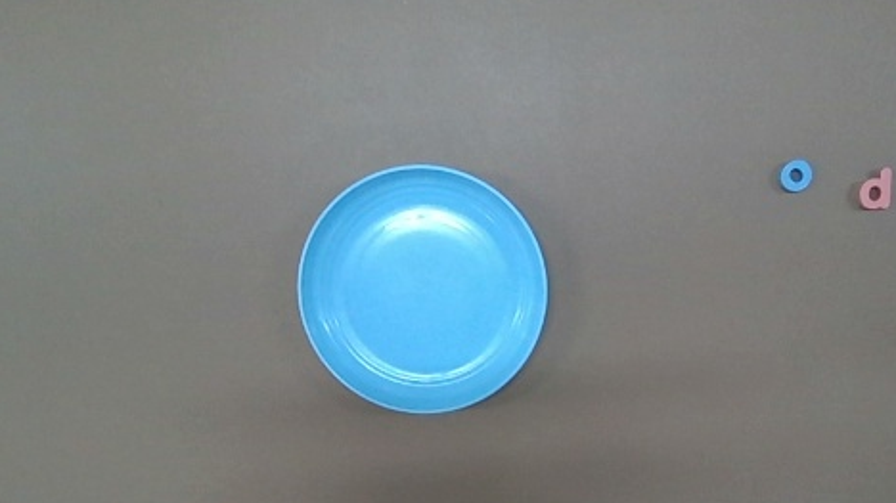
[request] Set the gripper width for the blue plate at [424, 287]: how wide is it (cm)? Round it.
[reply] 20 centimeters
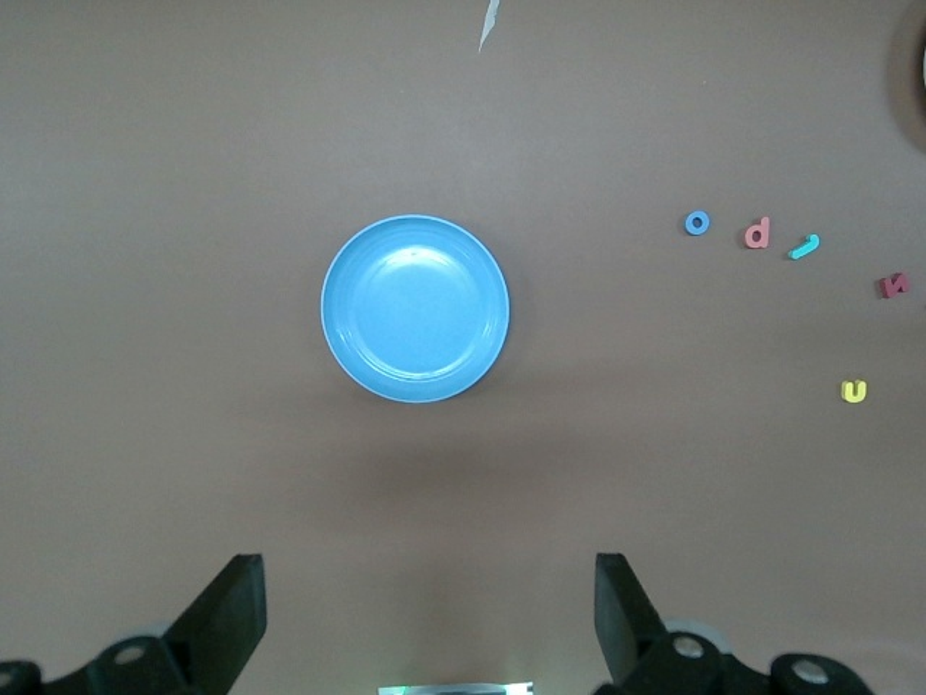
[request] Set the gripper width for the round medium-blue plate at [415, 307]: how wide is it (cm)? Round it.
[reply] 20 centimeters
